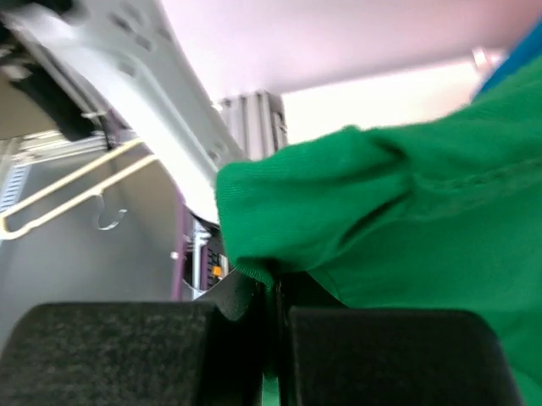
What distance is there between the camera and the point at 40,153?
0.643 meters

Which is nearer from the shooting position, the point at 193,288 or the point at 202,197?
the point at 202,197

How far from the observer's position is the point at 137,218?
0.509 metres

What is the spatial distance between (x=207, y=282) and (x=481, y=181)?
1.211 feet

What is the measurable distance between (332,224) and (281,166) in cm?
2.4

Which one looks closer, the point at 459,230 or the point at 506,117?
the point at 506,117

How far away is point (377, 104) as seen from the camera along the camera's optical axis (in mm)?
550

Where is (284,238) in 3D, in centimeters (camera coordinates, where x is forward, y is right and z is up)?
(10.0, 0.3, -1.0)

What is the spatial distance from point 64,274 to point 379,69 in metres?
0.611

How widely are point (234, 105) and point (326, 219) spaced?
0.544 m

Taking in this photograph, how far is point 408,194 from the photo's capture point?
11.8 cm

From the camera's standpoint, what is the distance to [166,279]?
1.465ft

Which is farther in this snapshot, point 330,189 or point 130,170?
point 130,170

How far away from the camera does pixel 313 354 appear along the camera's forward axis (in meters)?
0.031

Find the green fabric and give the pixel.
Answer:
(406,220)

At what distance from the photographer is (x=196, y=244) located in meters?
0.465

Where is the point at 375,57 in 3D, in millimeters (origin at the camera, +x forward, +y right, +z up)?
(565, 173, 254)

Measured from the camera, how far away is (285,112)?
0.579m
